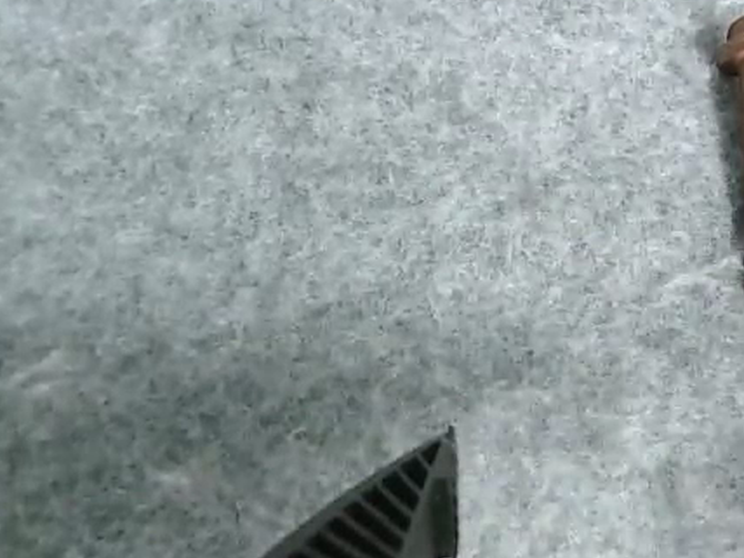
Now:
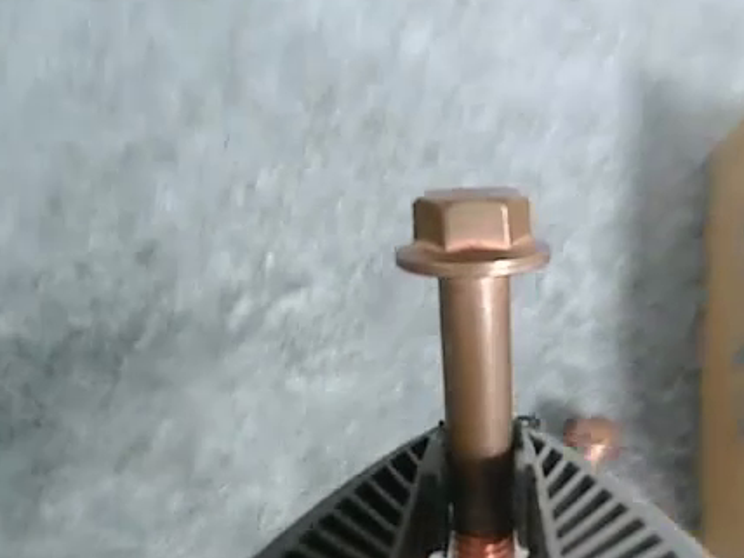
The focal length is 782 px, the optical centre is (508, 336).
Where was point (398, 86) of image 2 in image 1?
out of view
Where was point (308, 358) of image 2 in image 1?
[568, 18]
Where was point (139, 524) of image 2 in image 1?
[410, 146]
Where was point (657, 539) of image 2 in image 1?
on the gripper
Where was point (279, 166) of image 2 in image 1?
out of view
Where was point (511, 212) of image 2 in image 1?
moved
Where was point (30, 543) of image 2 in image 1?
[306, 145]
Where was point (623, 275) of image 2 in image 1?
out of view
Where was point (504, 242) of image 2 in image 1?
moved
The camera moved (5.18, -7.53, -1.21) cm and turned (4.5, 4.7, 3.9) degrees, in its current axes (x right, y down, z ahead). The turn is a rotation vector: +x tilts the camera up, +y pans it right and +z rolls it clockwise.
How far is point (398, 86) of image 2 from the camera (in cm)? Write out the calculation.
Match in image 1: out of view, so can't triangulate
Estimated depth ≈ 28.0 cm
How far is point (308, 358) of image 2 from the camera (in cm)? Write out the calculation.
Match in image 1: (568, 18)
Lens distortion: small
Corrected for the turn = (568, 18) rotated by (-4.5, -4.7, -3.9) degrees = (484, 87)
Shift in y = 87 − 358 = -271 px
Pixels from centre = 87 − 336 = -249 px
Depth = (focal length × move down − pixels from centre × move ahead) ÷ shift = (782 × (-7.53) − (-249) × (-1.21)) ÷ (-271) = (-5888.46 − 301.29) ÷ (-271) = -6189.75 ÷ (-271) = 22.8 cm
